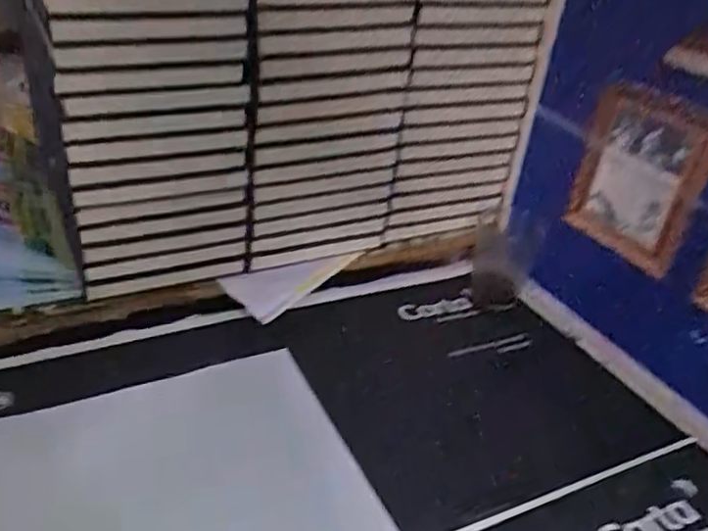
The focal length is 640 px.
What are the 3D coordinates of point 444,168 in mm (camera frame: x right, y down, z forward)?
(102, -112, 745)

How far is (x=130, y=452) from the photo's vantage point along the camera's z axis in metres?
0.484

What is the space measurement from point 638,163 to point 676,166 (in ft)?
0.125

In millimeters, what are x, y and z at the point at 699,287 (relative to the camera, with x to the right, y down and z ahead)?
(299, 19, 579)

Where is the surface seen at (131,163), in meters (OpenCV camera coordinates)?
(-0.189, -0.087, 0.536)

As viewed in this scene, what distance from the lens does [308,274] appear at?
680mm

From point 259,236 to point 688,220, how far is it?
1.300ft

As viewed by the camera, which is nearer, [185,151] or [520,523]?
[520,523]

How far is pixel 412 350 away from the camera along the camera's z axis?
2.206 feet

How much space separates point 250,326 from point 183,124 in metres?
0.205

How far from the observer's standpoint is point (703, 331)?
23.36 inches

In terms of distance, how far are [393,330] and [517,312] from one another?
146 millimetres

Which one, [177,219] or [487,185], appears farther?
[487,185]

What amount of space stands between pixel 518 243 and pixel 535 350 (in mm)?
143

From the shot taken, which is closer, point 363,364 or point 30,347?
point 30,347

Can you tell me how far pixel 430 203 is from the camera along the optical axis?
2.469 feet

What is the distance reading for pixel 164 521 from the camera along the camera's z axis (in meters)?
0.472

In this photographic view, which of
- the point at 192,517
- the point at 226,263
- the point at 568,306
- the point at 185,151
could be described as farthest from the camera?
the point at 568,306

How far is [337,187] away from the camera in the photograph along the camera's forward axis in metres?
0.663

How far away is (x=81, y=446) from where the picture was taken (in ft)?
1.591

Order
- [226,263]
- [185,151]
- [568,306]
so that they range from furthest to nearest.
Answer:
[568,306]
[226,263]
[185,151]

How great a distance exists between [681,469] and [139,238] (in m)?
0.496

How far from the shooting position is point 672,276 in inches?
24.18
